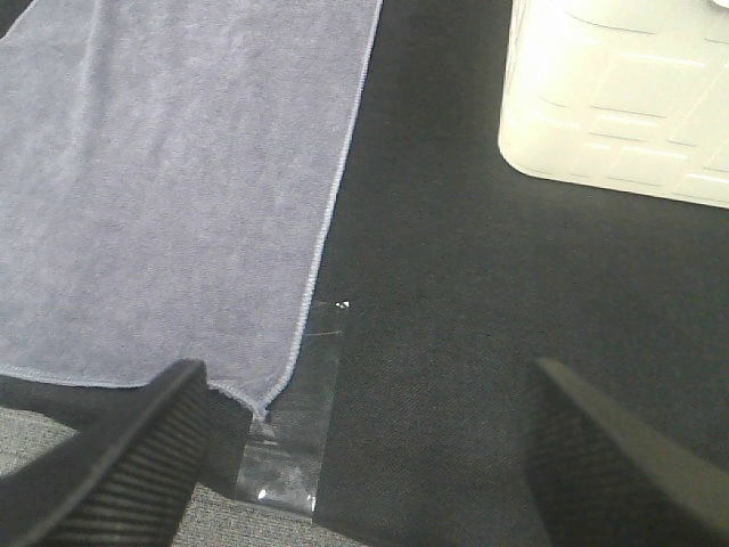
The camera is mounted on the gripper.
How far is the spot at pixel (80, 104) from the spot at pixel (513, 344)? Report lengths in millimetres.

~366 millimetres

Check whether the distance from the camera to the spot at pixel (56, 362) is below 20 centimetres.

No

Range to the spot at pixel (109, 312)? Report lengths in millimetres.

~358 millimetres

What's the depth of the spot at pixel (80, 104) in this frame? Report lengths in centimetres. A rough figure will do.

~44 centimetres

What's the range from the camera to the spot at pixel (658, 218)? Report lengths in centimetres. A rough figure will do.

~40 centimetres

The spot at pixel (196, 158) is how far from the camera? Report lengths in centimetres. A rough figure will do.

~42 centimetres

